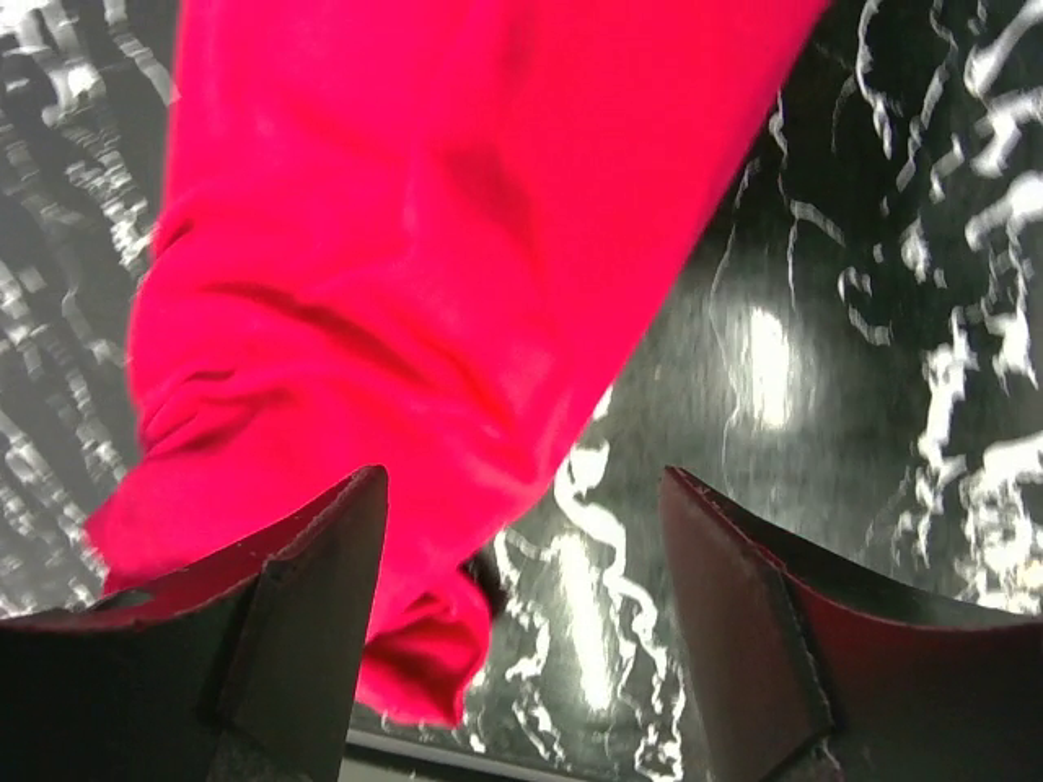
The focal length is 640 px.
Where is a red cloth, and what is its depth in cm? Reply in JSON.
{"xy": [440, 204], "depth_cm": 19.9}
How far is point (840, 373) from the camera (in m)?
0.195
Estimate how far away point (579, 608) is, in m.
0.280
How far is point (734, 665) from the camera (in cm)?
9.7
